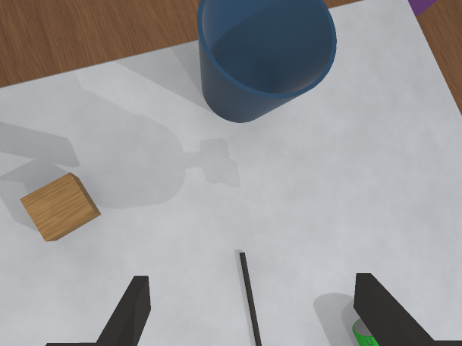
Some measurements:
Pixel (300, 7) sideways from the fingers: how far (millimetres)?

For pixel (300, 7): 40 millimeters right.

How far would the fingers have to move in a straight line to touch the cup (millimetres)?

roughly 200 millimeters

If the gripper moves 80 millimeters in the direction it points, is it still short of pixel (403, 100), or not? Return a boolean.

True

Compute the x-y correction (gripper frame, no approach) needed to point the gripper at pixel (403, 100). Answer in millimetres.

164 millimeters right and 89 millimeters up.

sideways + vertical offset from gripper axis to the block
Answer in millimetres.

Roughly 121 millimeters left and 14 millimeters up.

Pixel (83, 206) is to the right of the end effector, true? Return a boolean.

False

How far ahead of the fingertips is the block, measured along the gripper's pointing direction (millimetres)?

About 72 millimeters along the axis.

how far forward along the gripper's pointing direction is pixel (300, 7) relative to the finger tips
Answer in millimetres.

111 millimeters along the approach axis.

